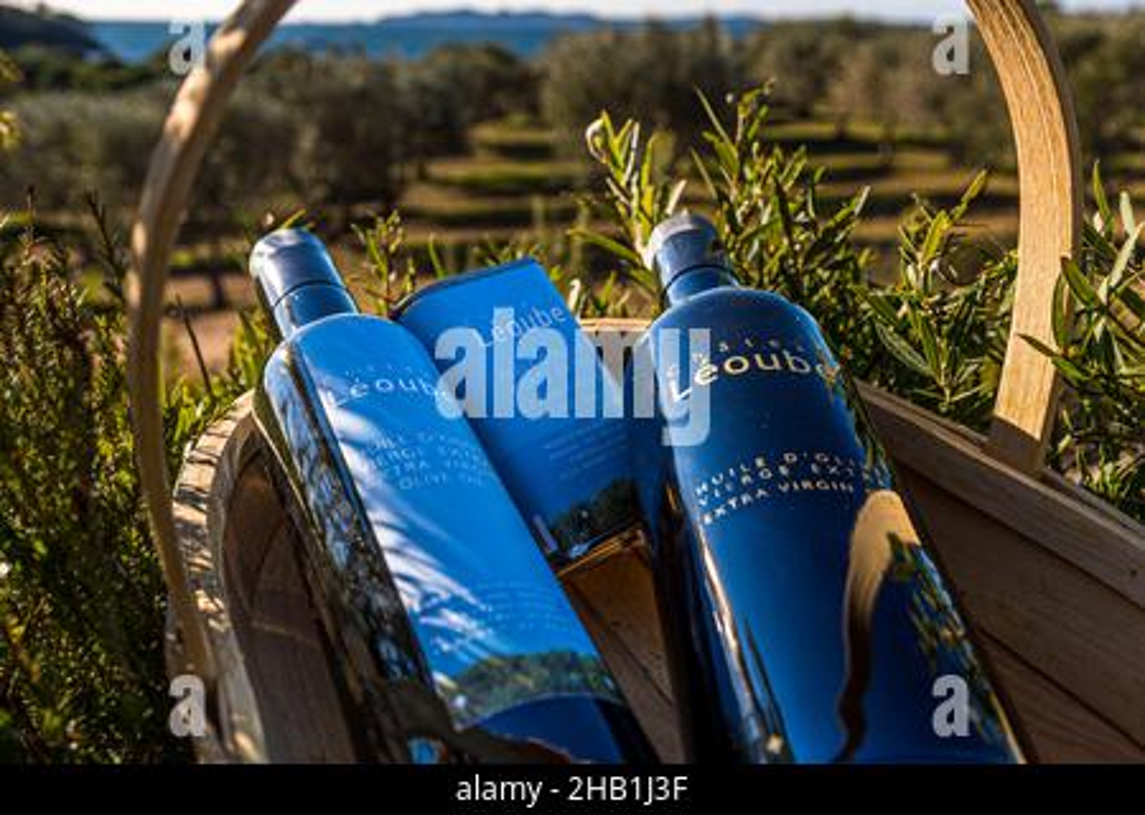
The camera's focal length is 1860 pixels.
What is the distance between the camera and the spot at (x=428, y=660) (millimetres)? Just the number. 678
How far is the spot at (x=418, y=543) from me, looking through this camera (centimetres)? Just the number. 69.7
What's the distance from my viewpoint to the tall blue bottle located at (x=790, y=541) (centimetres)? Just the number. 68.8
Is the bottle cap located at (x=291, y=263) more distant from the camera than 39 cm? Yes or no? yes
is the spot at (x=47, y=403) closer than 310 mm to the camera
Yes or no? no
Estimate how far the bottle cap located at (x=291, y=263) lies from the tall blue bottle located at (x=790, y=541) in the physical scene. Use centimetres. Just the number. 25.5
